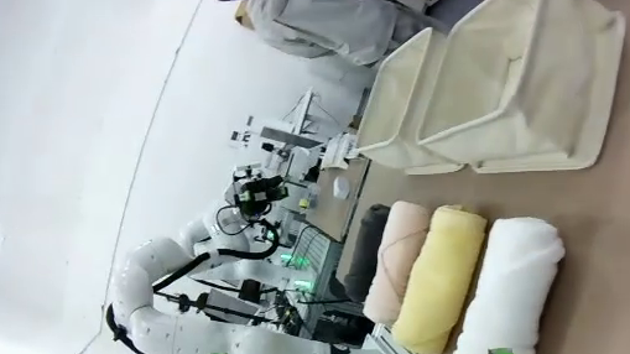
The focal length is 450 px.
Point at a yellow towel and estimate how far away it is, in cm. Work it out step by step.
Location: (441, 276)
Endpoints: (416, 351), (463, 212)
Size in the image = √((463 - 416)² + (351 - 212)²) = 147 px
Actual size ≈ 20.7 cm
Distance from the camera = focal length × actual size / size in the image = 450 × 20.7 / 147 = 63.4 cm
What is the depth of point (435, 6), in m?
3.823
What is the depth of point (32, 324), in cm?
404.1
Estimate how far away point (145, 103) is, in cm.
410.9
